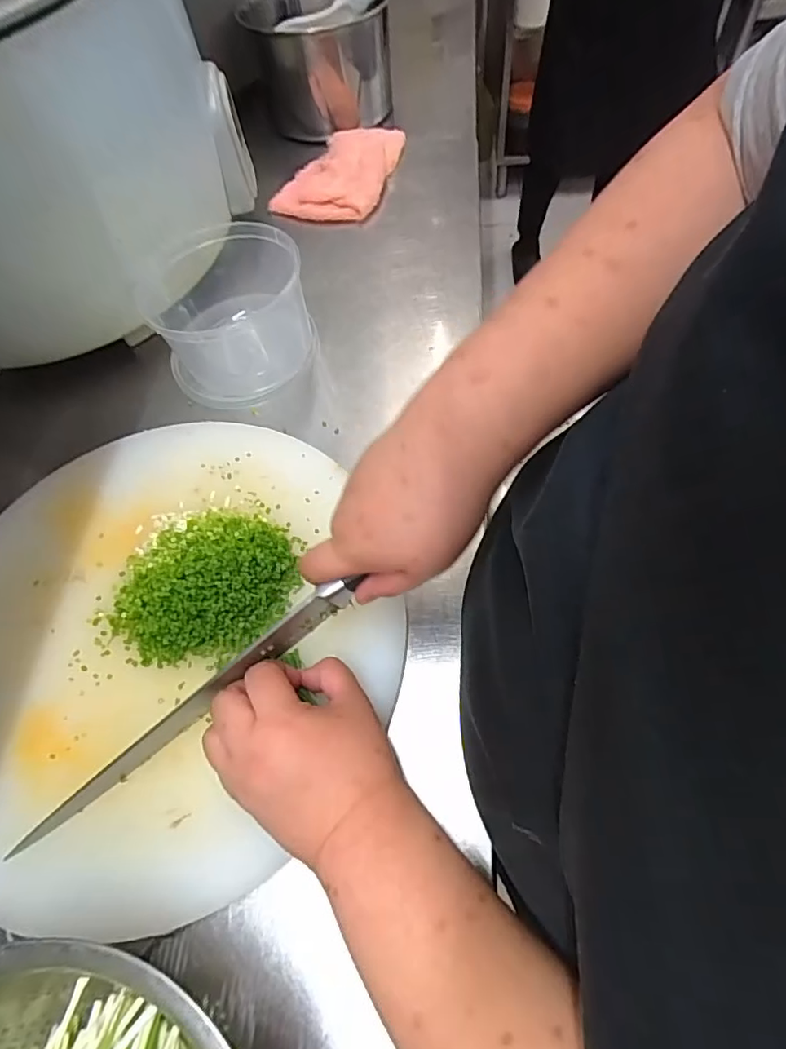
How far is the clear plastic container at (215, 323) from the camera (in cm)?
51.1
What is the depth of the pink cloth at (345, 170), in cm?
66.2
